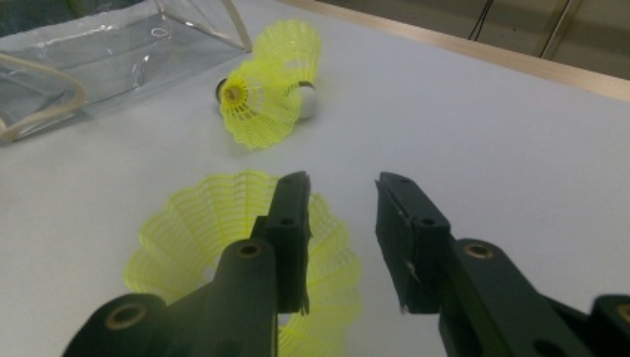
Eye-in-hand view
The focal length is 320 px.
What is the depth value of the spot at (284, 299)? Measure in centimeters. 7.5 cm
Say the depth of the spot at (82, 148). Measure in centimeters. 25.0 cm
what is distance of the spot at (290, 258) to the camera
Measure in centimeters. 7.5 cm
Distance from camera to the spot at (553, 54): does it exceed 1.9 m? no
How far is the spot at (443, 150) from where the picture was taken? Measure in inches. 9.6 in
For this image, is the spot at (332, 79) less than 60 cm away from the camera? yes
